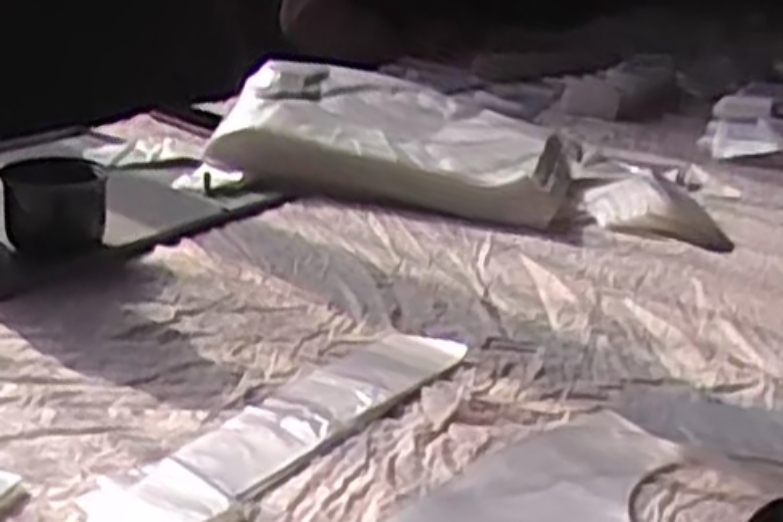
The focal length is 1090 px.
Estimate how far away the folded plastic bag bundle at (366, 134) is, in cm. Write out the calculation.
Opposite edges: (220, 122), (572, 182)
Actual span: about 40.5 cm
Span in pixels = sqrt((572 - 220)^2 + (182 - 122)^2) = 357 px
Depth = focal length * actual span / span in pixels = 1090 * 40.5 / 357 = 123.7 cm
